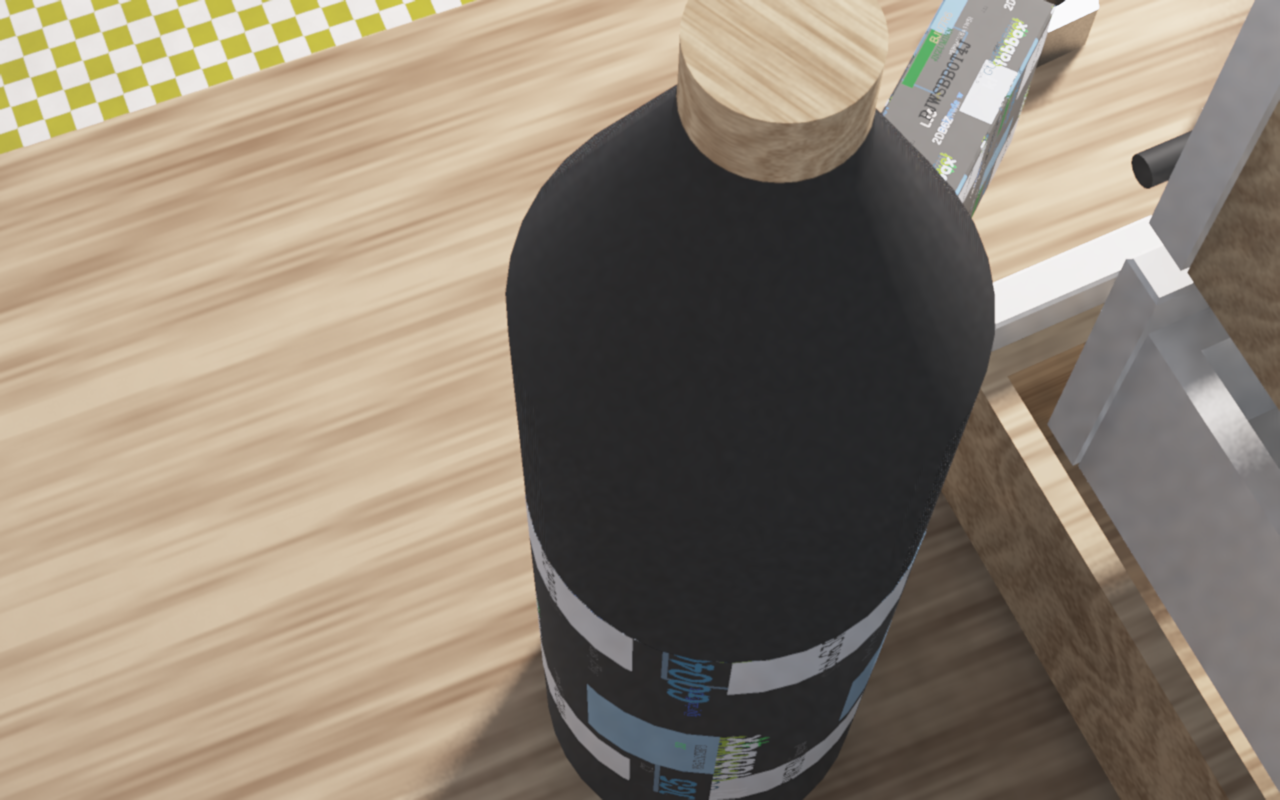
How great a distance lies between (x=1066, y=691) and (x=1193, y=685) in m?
0.067

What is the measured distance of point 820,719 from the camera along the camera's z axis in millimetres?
472

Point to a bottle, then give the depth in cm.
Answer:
[737, 403], 32.2 cm

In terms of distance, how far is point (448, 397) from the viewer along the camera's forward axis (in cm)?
60.4

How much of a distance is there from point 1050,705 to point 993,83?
17.8 centimetres

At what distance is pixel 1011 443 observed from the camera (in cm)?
51.2

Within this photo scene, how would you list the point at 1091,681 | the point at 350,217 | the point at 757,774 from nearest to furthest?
1. the point at 757,774
2. the point at 1091,681
3. the point at 350,217

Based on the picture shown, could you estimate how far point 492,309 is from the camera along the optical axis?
617mm

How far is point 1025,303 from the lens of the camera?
0.511 meters

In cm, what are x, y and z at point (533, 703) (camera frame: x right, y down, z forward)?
(-3.0, 8.6, 56.3)

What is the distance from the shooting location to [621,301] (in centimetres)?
32.3

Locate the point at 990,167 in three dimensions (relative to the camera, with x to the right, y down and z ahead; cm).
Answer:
(10.8, -7.2, 61.3)

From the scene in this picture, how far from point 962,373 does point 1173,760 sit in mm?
195

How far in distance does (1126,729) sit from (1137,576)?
0.063 m

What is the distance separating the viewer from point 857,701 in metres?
0.502

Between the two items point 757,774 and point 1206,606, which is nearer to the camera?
point 1206,606

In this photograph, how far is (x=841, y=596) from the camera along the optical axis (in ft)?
1.263

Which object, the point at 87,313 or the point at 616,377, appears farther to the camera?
the point at 87,313
